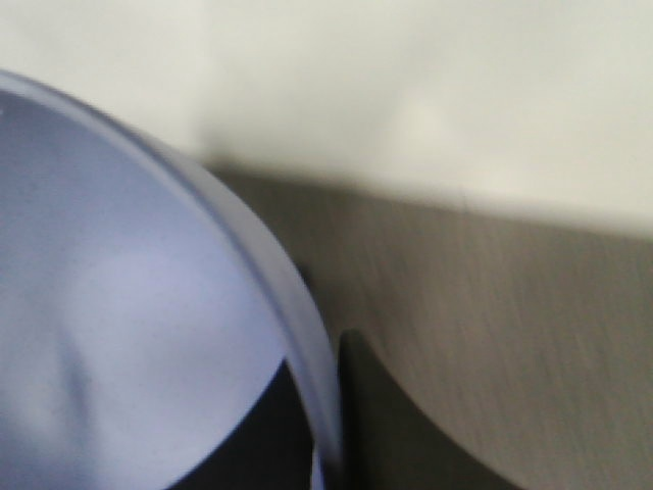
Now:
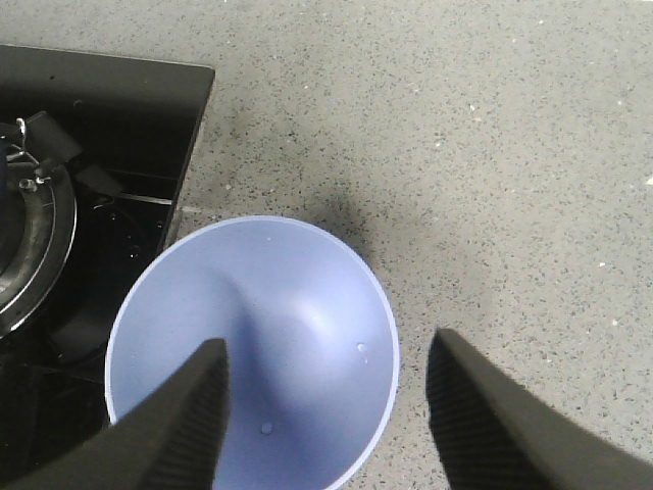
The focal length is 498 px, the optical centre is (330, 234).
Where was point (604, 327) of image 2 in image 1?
out of view
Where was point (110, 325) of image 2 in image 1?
out of view
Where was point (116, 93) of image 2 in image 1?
hidden
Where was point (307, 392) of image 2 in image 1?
out of view
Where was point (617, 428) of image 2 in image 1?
out of view
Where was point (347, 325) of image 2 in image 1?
out of view
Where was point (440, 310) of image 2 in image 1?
out of view
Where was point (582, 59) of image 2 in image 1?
out of view
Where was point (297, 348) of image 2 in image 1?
out of view
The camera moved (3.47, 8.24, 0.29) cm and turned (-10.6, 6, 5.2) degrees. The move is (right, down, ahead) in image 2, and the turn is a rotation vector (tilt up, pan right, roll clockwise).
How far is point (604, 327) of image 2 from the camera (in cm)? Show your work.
Same point in image 1: out of view, so can't triangulate
Depth ≈ 31.6 cm
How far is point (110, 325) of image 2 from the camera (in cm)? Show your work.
Same point in image 1: out of view, so can't triangulate
Depth ≈ 33.5 cm
